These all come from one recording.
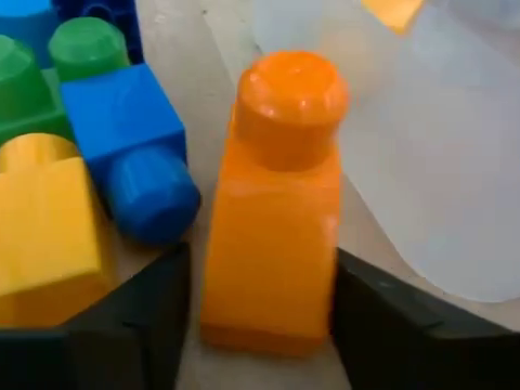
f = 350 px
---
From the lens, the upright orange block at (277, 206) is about 87 mm away.
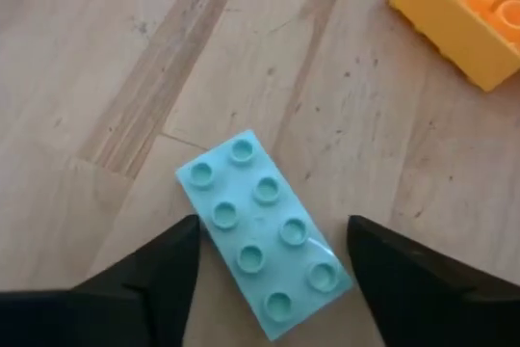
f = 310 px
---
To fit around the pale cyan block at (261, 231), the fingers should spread 30 mm.
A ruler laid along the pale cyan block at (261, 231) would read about 60 mm.
